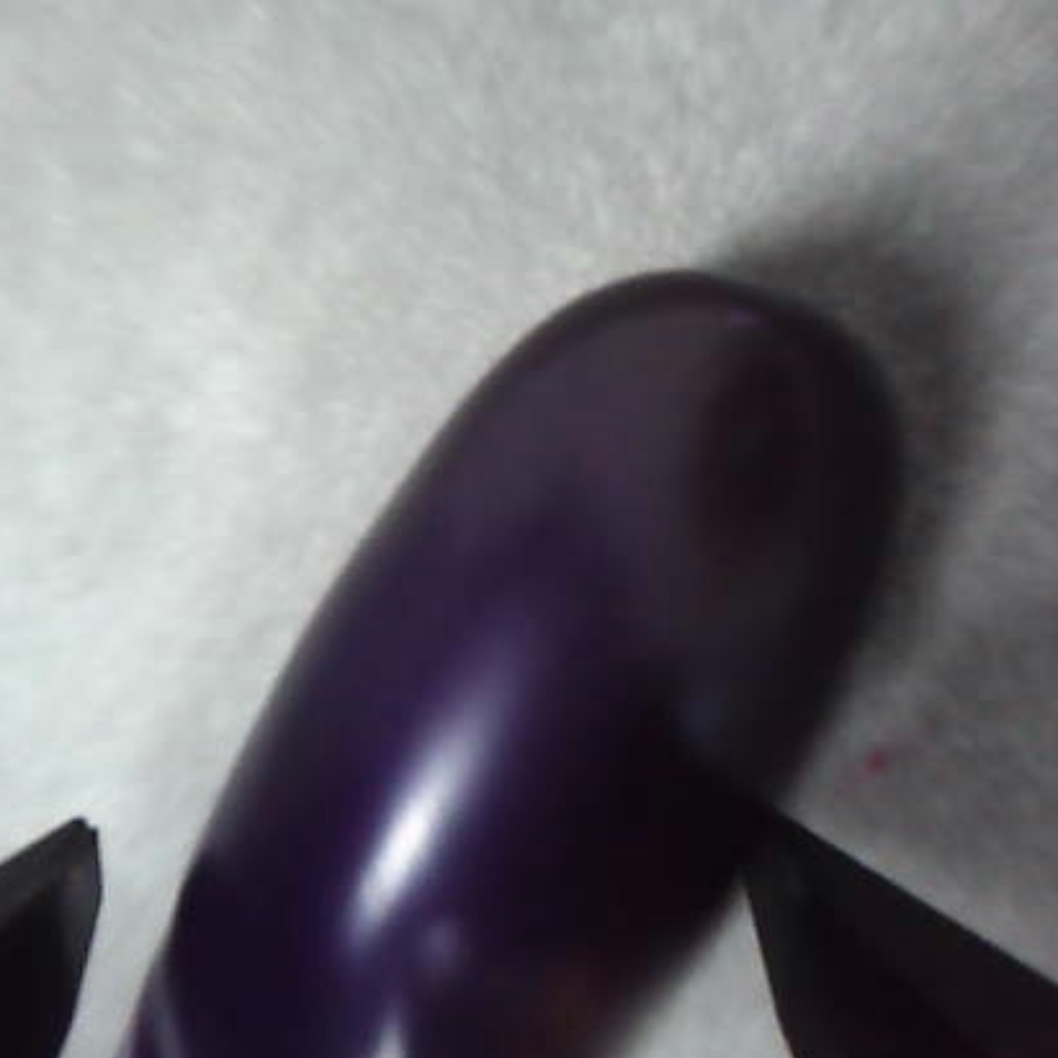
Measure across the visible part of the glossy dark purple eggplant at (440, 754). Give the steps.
True size ≈ 4.6 cm
Edges: (286, 674), (725, 901)
Size in the image = √((725 - 286)² + (901 - 674)²) = 494 px
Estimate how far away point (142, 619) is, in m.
0.153
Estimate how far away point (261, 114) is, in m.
0.143
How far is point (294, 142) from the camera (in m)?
0.142
